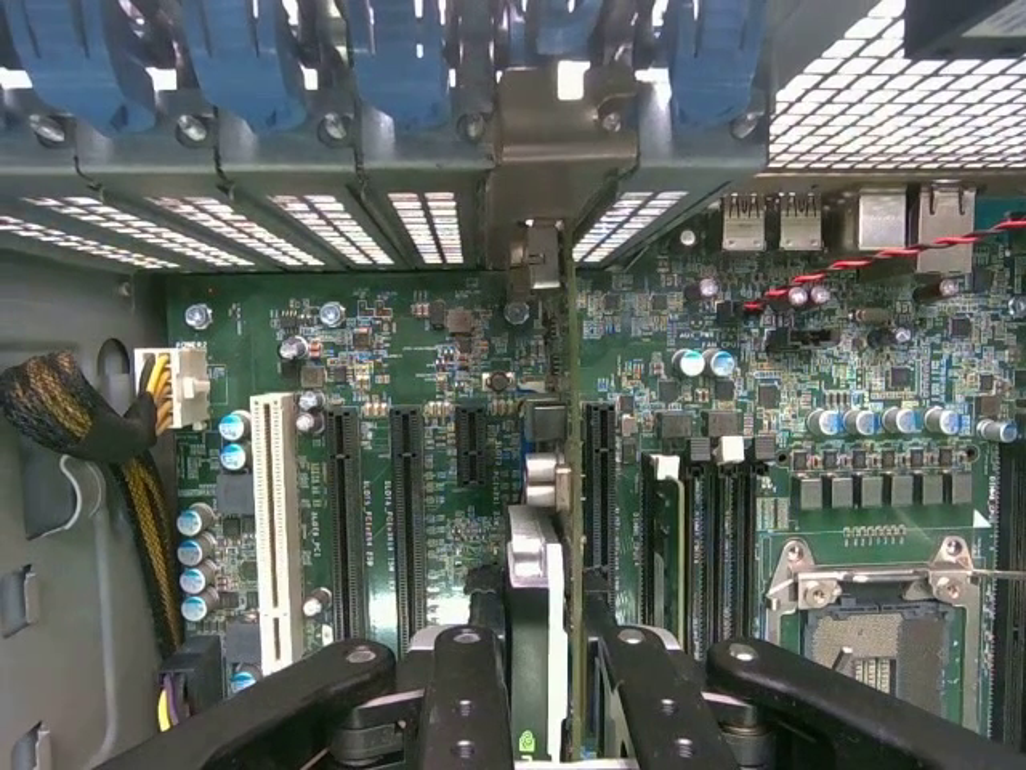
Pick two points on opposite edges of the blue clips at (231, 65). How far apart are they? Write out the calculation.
True size ~ 1.3 cm
Edge pixels: (196, 72), (296, 54)
Size in the image = sqrt((296 - 196)**2 + (72 - 54)**2) = 102 px
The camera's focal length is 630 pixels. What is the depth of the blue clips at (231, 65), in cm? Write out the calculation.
Depth = focal length * true size / size in the image = 630 * 1.3 / 102 = 8.0 cm
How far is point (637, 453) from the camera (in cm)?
20.8
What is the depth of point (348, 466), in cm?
20.1
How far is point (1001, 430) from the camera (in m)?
0.210
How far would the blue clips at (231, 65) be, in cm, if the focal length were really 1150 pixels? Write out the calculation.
Depth = focal length * true size / size in the image = 1150 * 1.3 / 102 = 14.7 cm
